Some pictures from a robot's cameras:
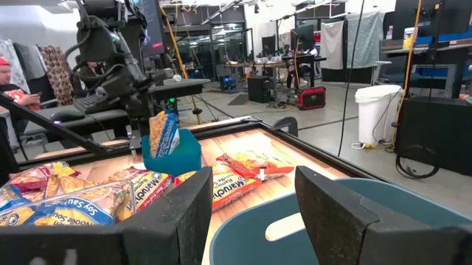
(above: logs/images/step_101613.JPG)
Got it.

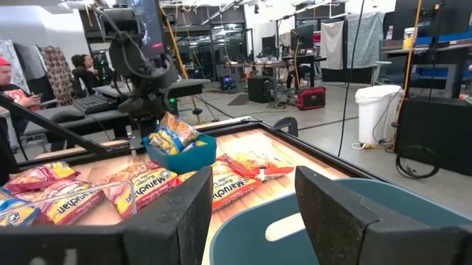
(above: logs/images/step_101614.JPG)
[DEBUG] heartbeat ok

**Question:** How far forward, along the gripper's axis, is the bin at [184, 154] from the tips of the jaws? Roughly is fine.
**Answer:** 370 mm

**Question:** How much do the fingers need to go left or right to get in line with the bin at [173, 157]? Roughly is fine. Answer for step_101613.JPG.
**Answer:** left by 138 mm

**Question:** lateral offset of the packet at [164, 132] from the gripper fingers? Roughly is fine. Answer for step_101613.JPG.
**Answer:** left by 155 mm

